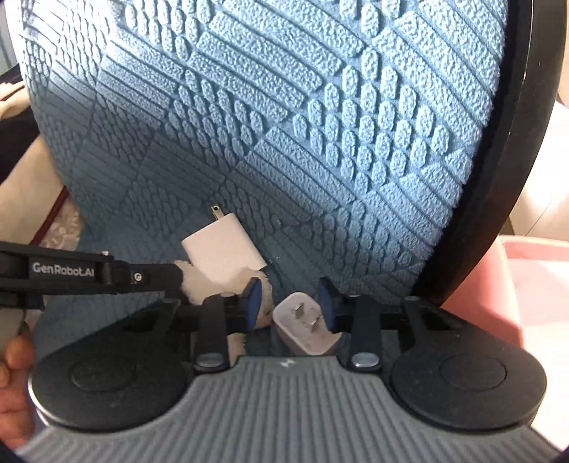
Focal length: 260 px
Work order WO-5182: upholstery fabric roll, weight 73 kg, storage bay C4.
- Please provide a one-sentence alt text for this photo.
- A robotic gripper faces small pale objects resting on a blue upholstered seat.
- I need to know: is the spot seen at (x=206, y=283) nearer the camera than pixel (x=455, y=78) is? Return a boolean.
- False
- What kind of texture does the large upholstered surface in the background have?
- Raised diagonal ridges
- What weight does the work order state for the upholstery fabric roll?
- The work order states a weight of 73 kg.
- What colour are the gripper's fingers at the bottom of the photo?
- Black
